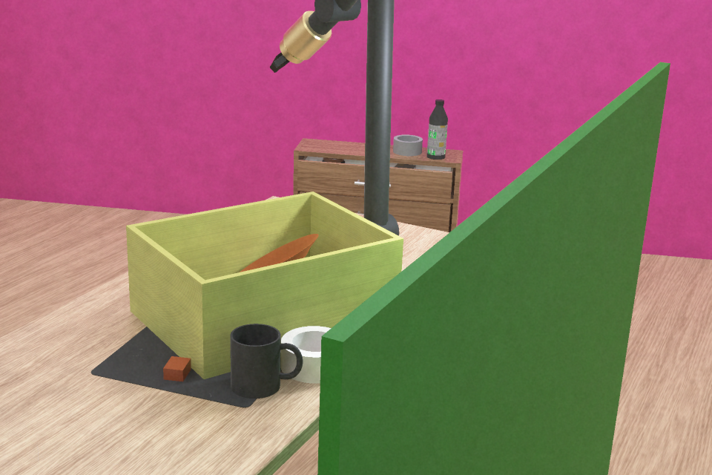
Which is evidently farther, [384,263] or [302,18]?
[302,18]

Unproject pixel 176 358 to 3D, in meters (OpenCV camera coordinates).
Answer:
(-0.297, 0.200, 1.640)

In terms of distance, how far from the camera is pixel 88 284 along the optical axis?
3.886 meters

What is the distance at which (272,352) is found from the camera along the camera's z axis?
1.555m

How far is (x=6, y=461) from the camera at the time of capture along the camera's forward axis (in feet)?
4.560

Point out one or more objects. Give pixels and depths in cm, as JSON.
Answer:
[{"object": "block", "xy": [176, 369], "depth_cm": 160.7}]

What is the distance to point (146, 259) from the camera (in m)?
1.735

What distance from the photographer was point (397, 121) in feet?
14.319

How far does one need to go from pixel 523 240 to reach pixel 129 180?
365.9 cm

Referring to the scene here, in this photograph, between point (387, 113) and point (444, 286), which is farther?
point (387, 113)

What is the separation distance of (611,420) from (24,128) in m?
3.353

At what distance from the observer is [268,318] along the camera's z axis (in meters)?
1.658

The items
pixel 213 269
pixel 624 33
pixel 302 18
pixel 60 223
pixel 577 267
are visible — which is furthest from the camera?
pixel 60 223

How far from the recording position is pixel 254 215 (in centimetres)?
192.8

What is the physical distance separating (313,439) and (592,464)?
1.055m

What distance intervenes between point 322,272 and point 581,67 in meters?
2.779

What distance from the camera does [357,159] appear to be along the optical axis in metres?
3.391

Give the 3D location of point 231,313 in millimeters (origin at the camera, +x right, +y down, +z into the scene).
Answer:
(-203, 123, 1611)
